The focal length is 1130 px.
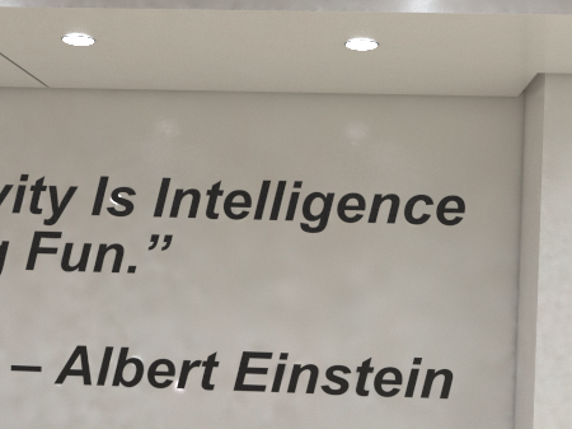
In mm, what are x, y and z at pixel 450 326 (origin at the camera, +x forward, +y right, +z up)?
(8170, 1196, -814)

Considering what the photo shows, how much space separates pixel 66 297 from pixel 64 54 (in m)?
1.99

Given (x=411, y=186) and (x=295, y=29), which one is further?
(x=411, y=186)

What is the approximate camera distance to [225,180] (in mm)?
8351

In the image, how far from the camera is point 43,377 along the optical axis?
832 cm

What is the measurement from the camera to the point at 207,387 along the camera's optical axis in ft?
27.0

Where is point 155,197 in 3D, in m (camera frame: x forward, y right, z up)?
(8.37, -0.97, 0.12)

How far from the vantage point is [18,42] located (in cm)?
693

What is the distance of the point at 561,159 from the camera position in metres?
7.37

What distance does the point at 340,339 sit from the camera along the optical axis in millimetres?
8213

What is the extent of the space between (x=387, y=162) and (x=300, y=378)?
170 centimetres

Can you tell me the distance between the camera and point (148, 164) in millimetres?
8391

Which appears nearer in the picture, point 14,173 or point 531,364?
point 531,364

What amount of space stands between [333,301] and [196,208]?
1223 millimetres

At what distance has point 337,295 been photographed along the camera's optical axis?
8.24 meters

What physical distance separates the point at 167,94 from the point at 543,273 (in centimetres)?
305

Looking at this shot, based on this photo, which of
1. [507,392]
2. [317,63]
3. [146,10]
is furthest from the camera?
[507,392]

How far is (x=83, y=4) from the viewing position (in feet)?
19.9

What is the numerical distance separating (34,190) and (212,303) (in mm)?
1579

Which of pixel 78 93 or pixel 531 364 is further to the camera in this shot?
pixel 78 93

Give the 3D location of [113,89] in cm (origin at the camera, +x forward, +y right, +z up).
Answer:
(845, -128, 92)

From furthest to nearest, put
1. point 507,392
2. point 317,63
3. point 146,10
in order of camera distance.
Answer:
point 507,392, point 317,63, point 146,10

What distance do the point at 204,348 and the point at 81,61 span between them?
2.26 m
